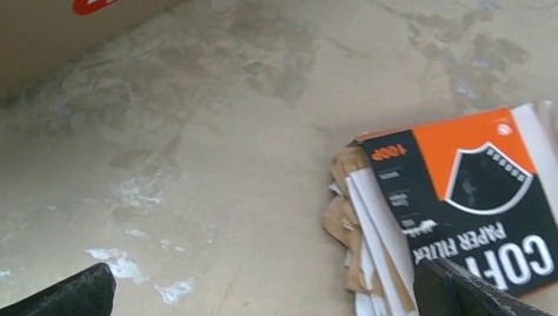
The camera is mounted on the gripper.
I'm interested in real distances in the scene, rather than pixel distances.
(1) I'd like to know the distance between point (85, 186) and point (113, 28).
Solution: The actual distance between point (85, 186) and point (113, 28) is close to 11.1 cm.
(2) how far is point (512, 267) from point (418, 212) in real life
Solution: From point (418, 212) to point (512, 267) it is 7.8 cm.
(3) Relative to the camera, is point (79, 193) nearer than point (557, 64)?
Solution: Yes.
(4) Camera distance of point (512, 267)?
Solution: From where the picture was taken, point (512, 267) is about 33.4 cm away.
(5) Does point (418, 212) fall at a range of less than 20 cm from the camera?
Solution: No.
